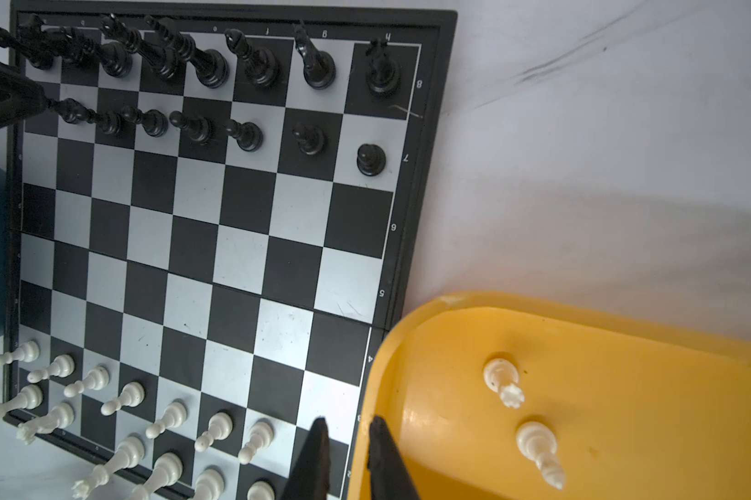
If this photo were mirrored left to right, would the rook end up on the right half?
no
In the camera's view, would moving the gripper a little to the right bring it sideways nearer to the white ranks?
no
